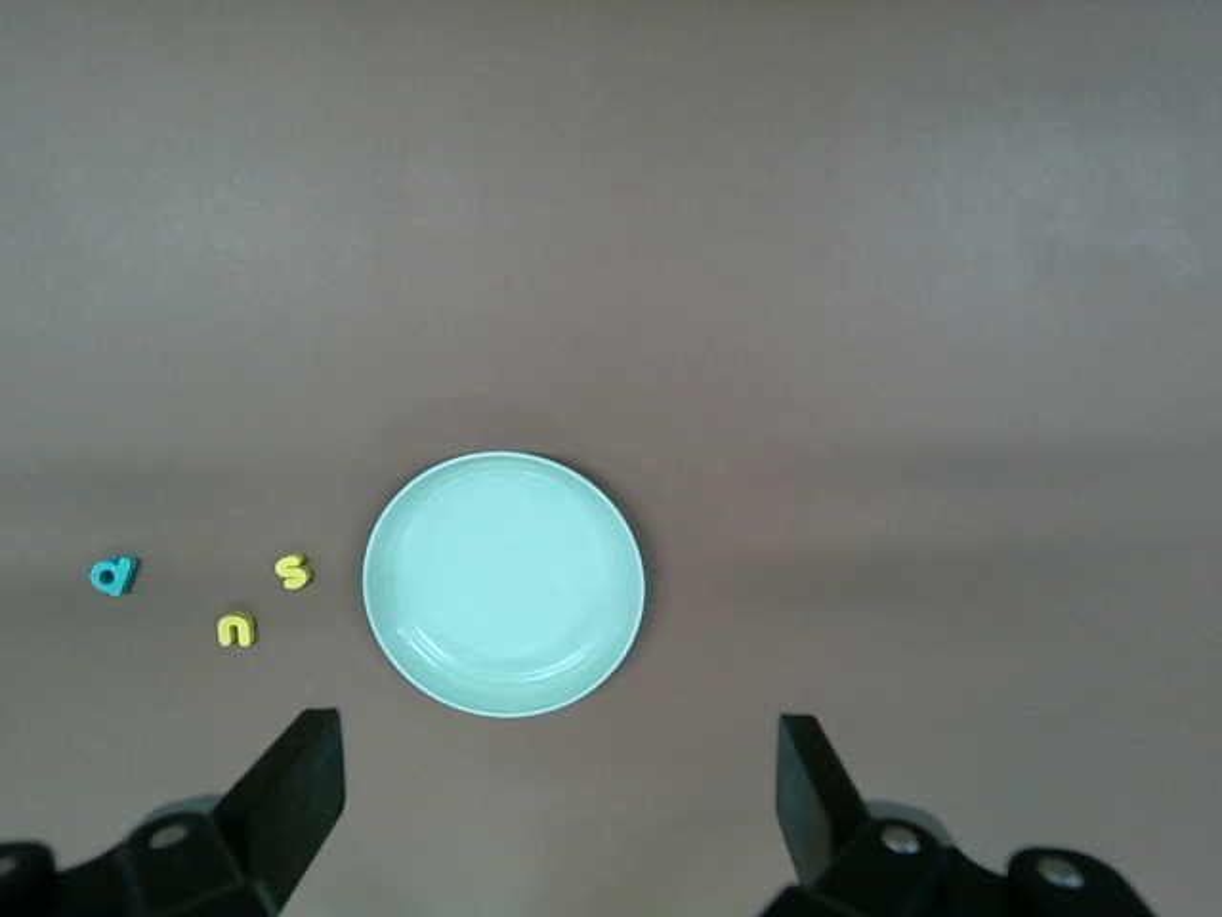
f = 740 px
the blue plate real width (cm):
19.8
